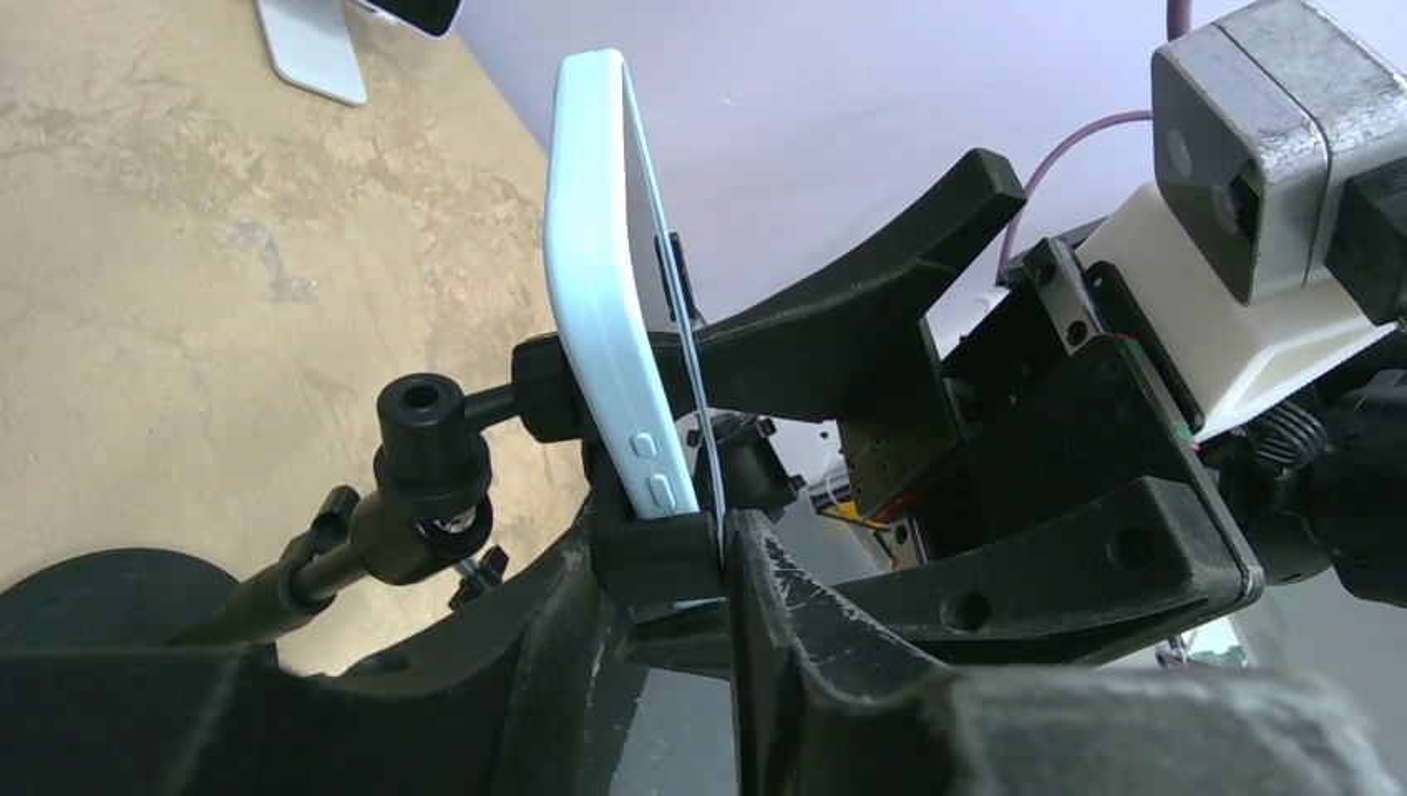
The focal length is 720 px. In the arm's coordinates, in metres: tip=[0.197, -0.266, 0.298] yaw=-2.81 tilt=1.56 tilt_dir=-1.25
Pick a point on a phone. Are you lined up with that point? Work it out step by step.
Phone: at (603, 219)
Where the gripper would land if lowered straight down: (113, 761)
Offset right in the picture ≈ -0.063 m, ignoring height (the point only appears right of the landing spot because of the viewpoint)
Offset up in the picture ≈ 0.002 m
Picture right, in the arm's axes = (cos(yaw), sin(yaw)) = (cos(-2.81), sin(-2.81)) = (-0.946, -0.326)
Picture up, in the arm's axes = (-sin(yaw), cos(yaw)) = (0.326, -0.946)
Move = offset right × picture right + offset up × picture up = -0.063 × (-0.946, -0.326) + 0.002 × (0.326, -0.946) = (0.060, 0.019) m
New position = tip + move = (0.197, -0.266) + (0.060, 0.019) = (0.257, -0.247) m
Distance to move = √(0.060² + 0.019²) = 0.063 m
Lined up (within 0.02 m)? 0.063 ≥ 0.02, so no
